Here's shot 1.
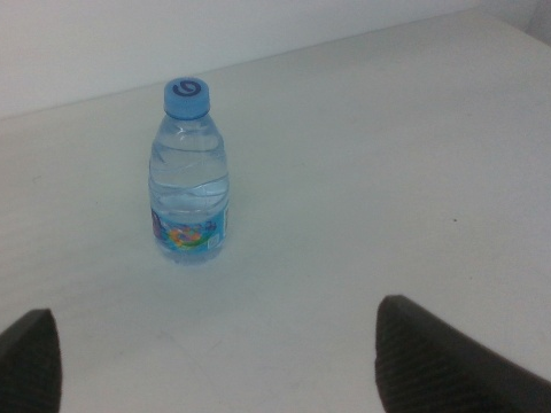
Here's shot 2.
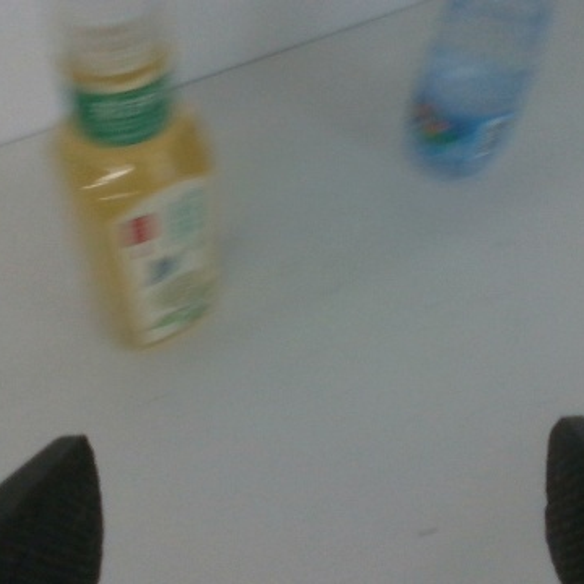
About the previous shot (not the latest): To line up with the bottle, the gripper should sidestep left.
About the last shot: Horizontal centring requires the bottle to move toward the right.
